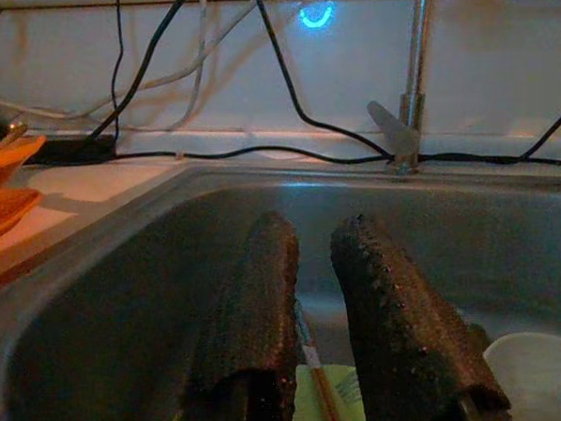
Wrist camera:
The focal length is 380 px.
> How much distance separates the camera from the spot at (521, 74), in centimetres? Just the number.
43.2
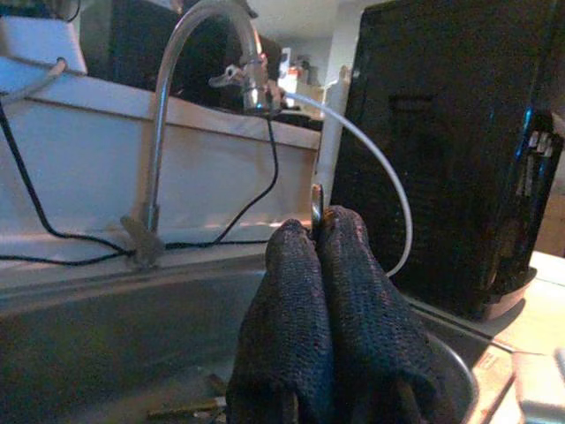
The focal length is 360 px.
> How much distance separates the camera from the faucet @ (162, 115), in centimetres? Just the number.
46.1
